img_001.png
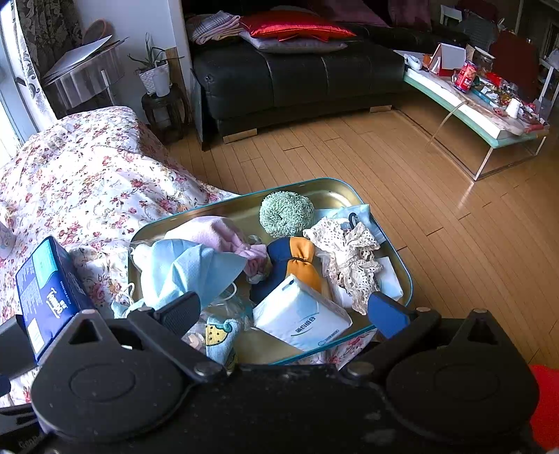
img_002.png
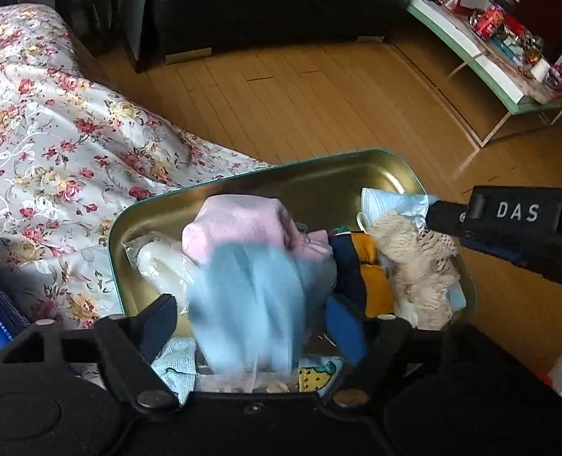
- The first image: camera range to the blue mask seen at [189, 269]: 18 cm
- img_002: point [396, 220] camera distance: 25 cm
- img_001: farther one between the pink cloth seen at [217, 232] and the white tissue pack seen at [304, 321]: the pink cloth
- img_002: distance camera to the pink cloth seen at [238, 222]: 21 cm
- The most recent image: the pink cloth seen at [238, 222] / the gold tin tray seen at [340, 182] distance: 14 cm
